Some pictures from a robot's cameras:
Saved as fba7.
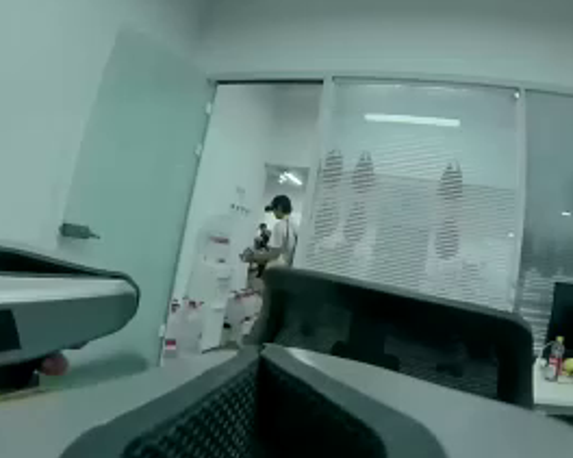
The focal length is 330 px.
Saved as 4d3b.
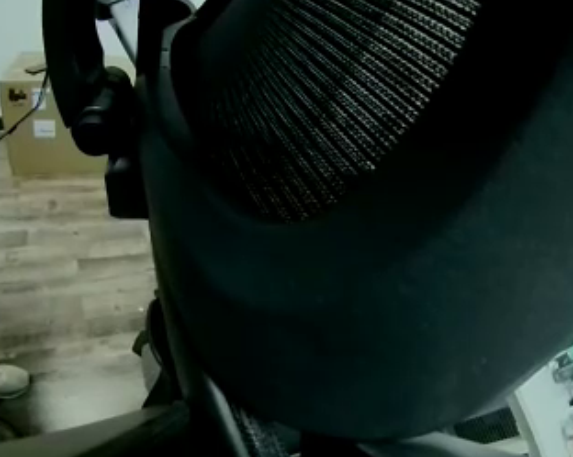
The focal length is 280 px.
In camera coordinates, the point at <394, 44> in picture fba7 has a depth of 1.96 m.
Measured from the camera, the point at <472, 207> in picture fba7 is 1.81 m away.
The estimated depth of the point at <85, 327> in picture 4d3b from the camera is 0.83 m.
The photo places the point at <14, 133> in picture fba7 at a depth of 1.29 m.
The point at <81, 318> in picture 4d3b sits 0.84 m from the camera.
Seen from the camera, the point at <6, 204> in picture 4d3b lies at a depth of 0.95 m.
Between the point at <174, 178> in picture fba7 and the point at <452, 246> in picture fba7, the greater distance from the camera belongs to the point at <174, 178> in picture fba7.
